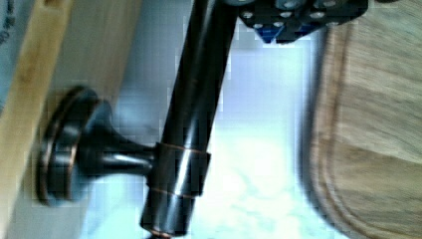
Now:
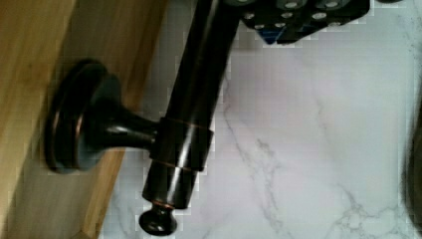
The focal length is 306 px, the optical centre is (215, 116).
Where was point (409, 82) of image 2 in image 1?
[304, 60]
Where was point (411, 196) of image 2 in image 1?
[307, 176]
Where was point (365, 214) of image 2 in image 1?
[261, 196]
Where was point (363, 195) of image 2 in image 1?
[259, 177]
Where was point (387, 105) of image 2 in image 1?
[282, 85]
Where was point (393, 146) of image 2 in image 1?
[288, 127]
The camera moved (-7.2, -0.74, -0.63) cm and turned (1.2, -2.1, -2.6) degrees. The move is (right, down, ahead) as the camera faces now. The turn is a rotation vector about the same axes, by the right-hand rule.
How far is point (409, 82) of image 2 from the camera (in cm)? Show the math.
Same point in image 1: (304, 60)
Lens distortion: small
Corrected for the turn = (304, 60) rotated by (-1.2, 2.1, 2.6) degrees = (318, 70)
Disparity in x = 318 − 409 = -91 px
Pixels from centre = 318 − 215 = 103 px
Depth = (focal length × move right − pixels from centre × move ahead) / disparity = (306 × (-7.2) − 103 × (-0.63)) / (-91) = (-2203.2 − (-64.89)) / (-91) = -2138.31 / (-91) = 23.5 cm
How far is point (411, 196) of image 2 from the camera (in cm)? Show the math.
Same point in image 1: (307, 176)
Lens distortion: small
Corrected for the turn = (307, 176) rotated by (-1.2, 2.1, 2.6) degrees = (317, 188)
Disparity in x = 317 − 411 = -94 px
Pixels from centre = 317 − 215 = 102 px
Depth = (focal length × move right − pixels from centre × move ahead) / disparity = (306 × (-7.2) − 102 × (-0.63)) / (-94) = (-2203.2 − (-64.26)) / (-94) = -2138.94 / (-94) = 22.8 cm
